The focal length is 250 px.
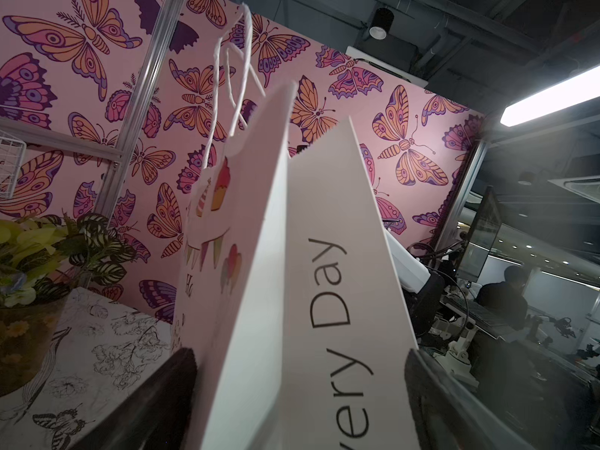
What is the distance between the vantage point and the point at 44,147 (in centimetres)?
56.3

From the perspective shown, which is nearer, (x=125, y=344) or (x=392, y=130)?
(x=125, y=344)

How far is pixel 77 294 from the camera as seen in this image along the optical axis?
726mm

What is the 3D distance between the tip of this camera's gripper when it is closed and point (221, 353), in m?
0.033

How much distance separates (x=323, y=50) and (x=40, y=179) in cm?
78.1

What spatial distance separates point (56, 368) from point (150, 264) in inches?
12.70

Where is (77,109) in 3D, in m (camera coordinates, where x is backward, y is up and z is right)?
(-0.598, 0.256, -0.525)

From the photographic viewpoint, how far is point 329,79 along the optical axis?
0.745 metres

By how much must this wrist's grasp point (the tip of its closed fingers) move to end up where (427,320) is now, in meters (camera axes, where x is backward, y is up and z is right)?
(-0.387, -0.122, 0.243)

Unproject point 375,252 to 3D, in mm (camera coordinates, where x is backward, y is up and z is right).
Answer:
(-110, -11, 33)

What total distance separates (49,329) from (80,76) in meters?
0.507

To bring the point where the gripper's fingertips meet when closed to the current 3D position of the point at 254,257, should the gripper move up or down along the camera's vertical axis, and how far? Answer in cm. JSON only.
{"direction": "up", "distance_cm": 3.8}

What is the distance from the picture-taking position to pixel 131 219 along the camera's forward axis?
30.94 inches

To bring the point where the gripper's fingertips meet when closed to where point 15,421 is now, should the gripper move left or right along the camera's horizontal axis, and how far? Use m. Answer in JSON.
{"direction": "left", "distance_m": 0.452}

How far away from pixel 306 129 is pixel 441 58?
222.8 cm

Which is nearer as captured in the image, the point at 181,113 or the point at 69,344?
the point at 69,344

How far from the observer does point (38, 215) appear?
60.9 cm

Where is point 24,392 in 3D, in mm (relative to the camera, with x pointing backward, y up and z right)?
(-454, -275, -482)

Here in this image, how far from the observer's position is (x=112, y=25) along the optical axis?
0.597m

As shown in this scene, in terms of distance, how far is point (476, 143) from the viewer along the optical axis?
0.734 meters

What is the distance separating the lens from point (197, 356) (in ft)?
0.309

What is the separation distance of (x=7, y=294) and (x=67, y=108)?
0.391 meters

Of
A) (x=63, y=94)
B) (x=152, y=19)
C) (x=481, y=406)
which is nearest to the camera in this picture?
(x=481, y=406)

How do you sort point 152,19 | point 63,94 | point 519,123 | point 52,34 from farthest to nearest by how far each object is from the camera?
point 152,19, point 519,123, point 63,94, point 52,34

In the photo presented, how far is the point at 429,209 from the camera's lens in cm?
76.9

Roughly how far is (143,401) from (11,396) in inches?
24.73
